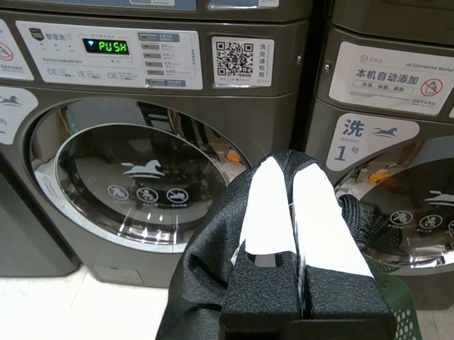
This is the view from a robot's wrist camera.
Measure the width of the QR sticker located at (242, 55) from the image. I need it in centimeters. 9.9
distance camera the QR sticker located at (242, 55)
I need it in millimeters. 532
